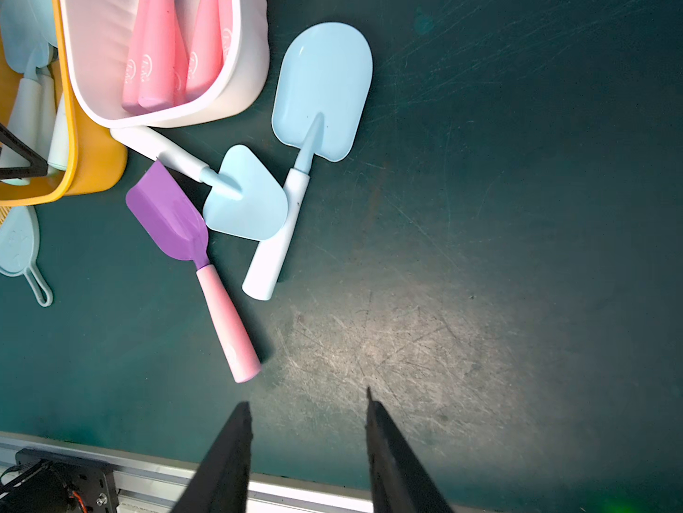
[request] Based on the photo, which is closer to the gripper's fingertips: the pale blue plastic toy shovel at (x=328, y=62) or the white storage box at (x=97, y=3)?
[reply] the pale blue plastic toy shovel
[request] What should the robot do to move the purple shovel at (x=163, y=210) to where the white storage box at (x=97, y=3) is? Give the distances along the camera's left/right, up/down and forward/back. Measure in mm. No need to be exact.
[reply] left by 43 millimeters, up by 161 millimeters, back by 31 millimeters
